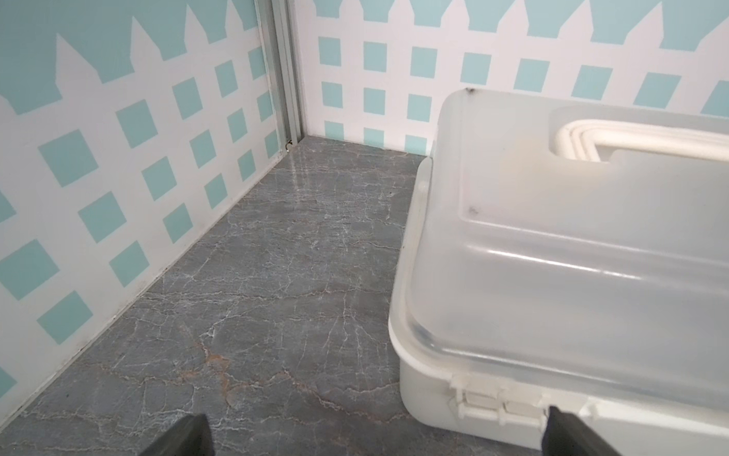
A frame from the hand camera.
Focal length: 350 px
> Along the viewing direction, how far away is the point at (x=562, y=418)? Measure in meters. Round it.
0.09 m
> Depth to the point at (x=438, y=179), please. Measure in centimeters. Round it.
14 cm
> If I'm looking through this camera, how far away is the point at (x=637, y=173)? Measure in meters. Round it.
0.14 m
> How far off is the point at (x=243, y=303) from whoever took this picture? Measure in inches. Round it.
10 in
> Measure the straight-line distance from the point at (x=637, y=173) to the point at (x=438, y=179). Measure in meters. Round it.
0.08 m
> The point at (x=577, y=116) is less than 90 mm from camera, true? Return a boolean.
False
